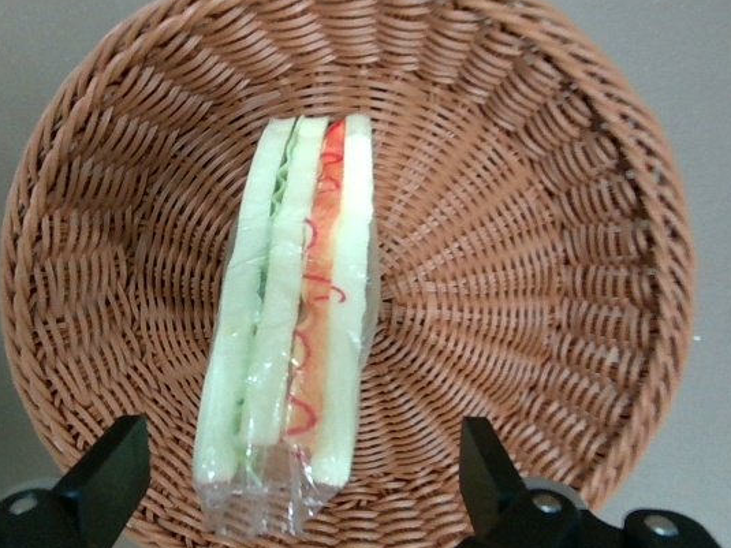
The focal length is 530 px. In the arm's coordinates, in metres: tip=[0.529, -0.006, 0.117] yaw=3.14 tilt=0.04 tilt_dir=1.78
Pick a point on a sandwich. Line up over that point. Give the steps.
Sandwich: pixel (294, 330)
Where the gripper would land: (308, 424)
Offset right in the image ≈ -0.005 m
Offset up in the image ≈ 0.025 m
Image right, in the arm's axes = (cos(yaw), sin(yaw)) = (cos(3.14), sin(3.14)) = (-1.000, 0.002)
Image up, in the arm's axes = (-sin(yaw), cos(yaw)) = (-0.002, -1.000)
Move = offset right × image right + offset up × image up = -0.005 × (-1.000, 0.002) + 0.025 × (-0.002, -1.000) = (0.005, -0.025) m
Target = tip + move = (0.529, -0.006) + (0.005, -0.025) = (0.534, -0.031) m
Distance to move = √(0.005² + (-0.025)²) = 0.025 m
Lined up already (within 0.02 m)? 0.025 ≥ 0.02, so no
